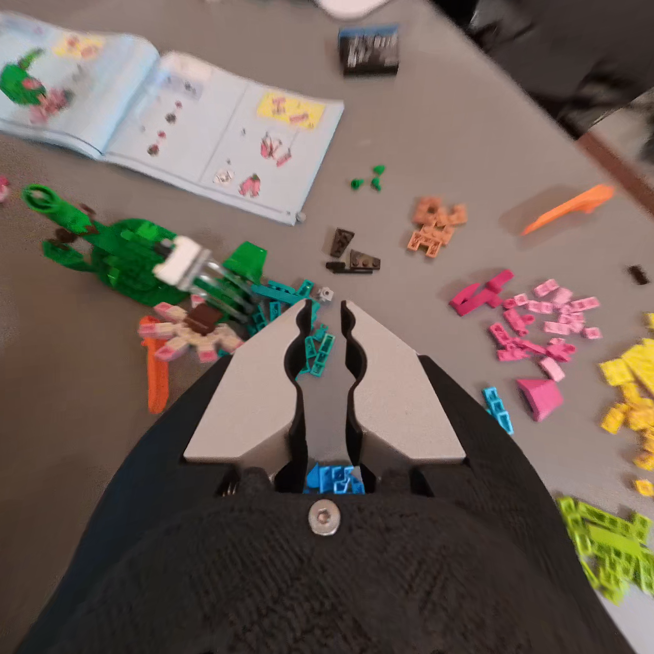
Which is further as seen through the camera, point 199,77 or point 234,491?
point 199,77

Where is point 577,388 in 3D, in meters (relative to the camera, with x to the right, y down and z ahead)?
(0.181, 0.044, 0.199)

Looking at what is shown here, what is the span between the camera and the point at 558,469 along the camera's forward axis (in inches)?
7.45

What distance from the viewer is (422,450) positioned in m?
0.065

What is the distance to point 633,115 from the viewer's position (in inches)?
9.46

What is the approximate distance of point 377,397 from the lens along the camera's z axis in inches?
3.13

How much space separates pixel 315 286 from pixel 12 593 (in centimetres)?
30.1

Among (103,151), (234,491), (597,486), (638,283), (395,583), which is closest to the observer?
(395,583)

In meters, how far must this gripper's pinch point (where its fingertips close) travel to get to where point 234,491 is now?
0.106

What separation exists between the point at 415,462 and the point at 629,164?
335mm

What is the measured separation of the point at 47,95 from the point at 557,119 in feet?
1.598

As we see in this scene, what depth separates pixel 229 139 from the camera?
0.821 feet

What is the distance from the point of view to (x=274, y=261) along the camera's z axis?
228 mm

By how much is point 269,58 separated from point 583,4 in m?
0.302

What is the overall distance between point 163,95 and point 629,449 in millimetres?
471

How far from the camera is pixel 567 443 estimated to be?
0.192 metres

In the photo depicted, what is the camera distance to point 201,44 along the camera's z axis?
27.4 centimetres

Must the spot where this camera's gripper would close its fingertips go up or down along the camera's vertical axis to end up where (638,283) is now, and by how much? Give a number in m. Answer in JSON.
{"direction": "up", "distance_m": 0.020}

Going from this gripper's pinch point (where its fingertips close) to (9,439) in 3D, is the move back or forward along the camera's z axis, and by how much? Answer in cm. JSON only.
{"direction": "forward", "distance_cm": 5.5}

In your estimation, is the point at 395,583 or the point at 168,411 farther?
the point at 168,411

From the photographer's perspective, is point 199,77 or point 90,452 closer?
point 90,452

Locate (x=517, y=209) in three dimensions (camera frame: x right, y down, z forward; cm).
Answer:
(15.8, -9.7, 22.8)

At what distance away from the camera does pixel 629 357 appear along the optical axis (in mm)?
197

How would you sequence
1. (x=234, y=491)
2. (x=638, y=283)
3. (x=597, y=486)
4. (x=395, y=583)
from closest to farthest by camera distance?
(x=395, y=583) → (x=234, y=491) → (x=597, y=486) → (x=638, y=283)

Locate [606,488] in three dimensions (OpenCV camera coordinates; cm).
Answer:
(18.9, 11.0, 18.6)

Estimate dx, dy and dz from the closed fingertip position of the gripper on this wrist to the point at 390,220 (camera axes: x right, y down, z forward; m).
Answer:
(0.053, -0.076, 0.078)

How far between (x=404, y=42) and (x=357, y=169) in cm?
14.8
